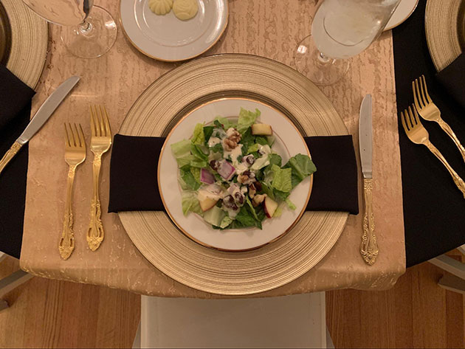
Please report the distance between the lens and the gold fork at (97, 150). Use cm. About 74.6 cm.
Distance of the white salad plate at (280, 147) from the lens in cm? About 72.9 cm.
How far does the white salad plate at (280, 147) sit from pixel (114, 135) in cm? About 22.8 cm.
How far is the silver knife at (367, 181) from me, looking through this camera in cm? About 74.9 cm.
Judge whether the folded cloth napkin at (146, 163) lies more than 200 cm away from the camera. No.
